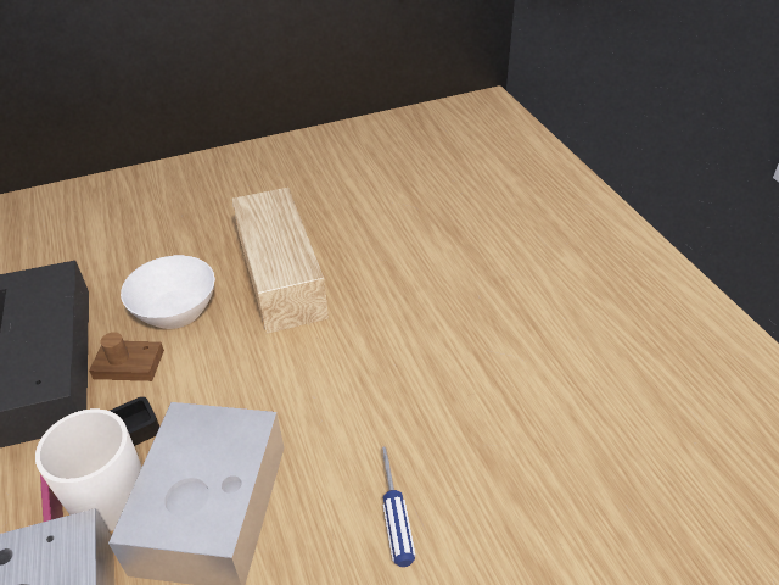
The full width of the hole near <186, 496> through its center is 0.036 meters.
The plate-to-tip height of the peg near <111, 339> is 0.028 meters.
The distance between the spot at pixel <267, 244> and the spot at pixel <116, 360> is 0.207 meters.
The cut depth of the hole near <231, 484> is 0.008 meters.
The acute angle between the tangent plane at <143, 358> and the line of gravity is 90°.
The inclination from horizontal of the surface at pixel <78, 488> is 90°.
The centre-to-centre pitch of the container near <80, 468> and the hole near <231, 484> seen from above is 0.129 meters.
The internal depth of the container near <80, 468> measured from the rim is 0.082 meters.
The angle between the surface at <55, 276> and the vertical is 90°.
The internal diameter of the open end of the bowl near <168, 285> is 0.102 meters.
